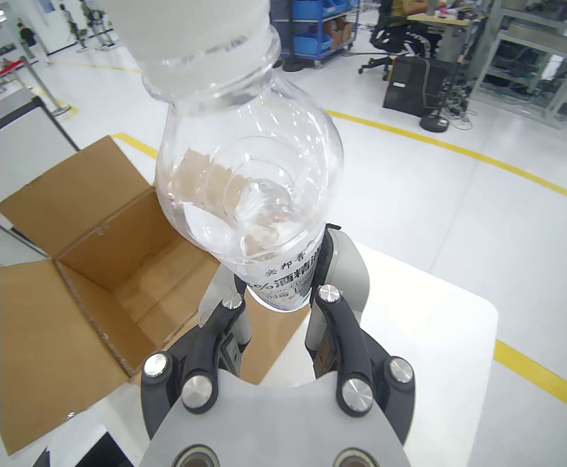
- The surface at column 487, row 157 or the surface at column 460, row 249: which one is nearer the camera?
- That's the surface at column 460, row 249.
- Please tell me the depth of the surface at column 503, row 318 as seen from the camera.
- 37.6 inches from the camera.
- checking depth order, the surface at column 91, row 93 or the surface at column 469, row 81 nearer the camera?
- Looks like the surface at column 469, row 81.
- How far is the surface at column 200, row 439 from me, looking through this camera?
- Close to 2.1 inches.
- Need depth of the surface at column 328, row 331 from the camera.
- The surface at column 328, row 331 sits about 3.3 inches away.
